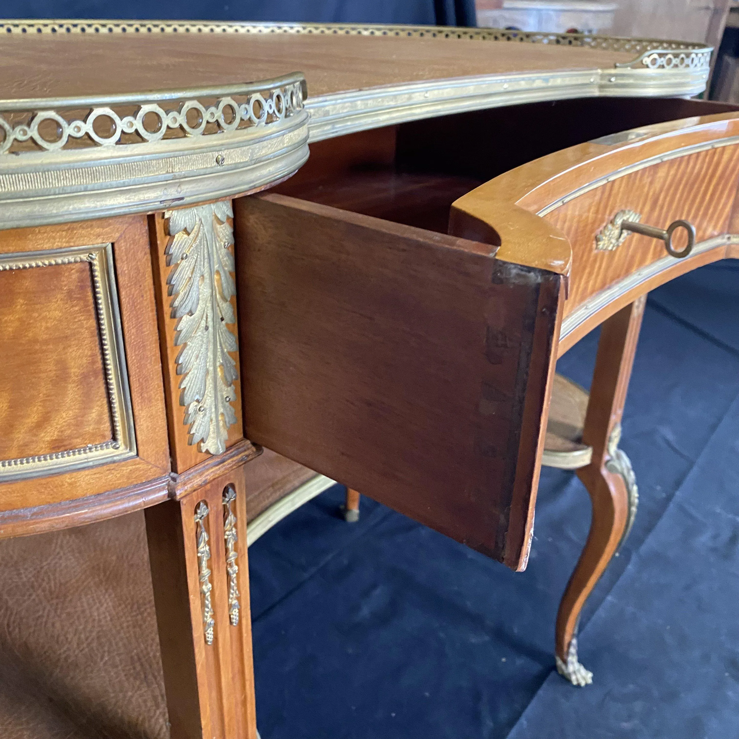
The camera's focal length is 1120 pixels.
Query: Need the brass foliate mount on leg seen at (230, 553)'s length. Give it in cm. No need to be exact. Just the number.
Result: 9
